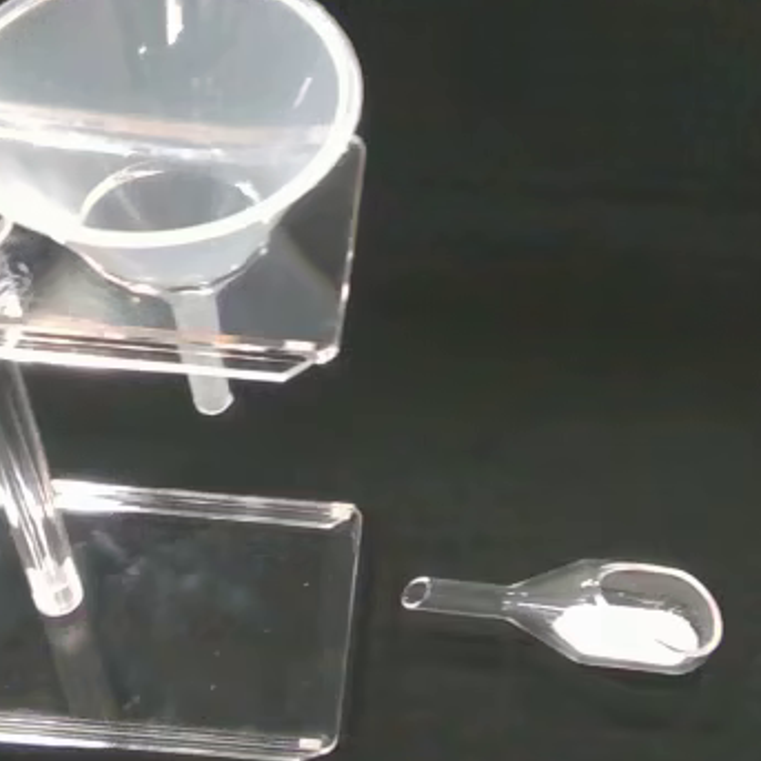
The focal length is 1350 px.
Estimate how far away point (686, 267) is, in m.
0.576
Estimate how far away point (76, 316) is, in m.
0.305
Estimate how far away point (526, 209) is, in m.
0.595
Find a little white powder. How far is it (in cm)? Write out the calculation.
Location: (600, 617)
Endpoints: (553, 629), (696, 639)
Size in pixels = sqrt((696 - 553)**2 + (639 - 629)**2) = 143 px
Real size ~ 4.8 cm
Depth = focal length * real size / size in pixels = 1350 * 4.8 / 143 = 45.3 cm
